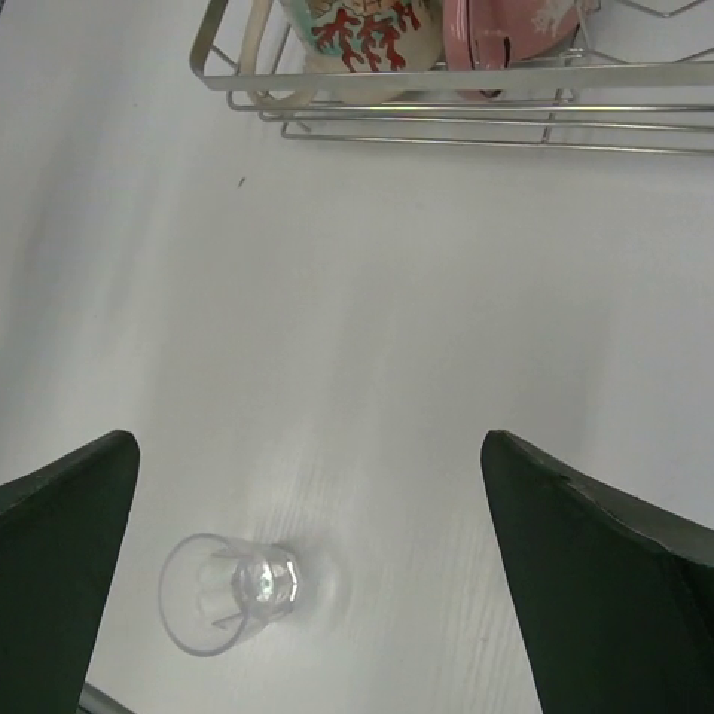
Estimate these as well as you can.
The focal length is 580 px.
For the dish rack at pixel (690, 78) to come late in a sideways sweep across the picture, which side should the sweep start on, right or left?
left
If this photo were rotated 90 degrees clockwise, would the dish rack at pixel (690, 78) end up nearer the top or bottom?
bottom
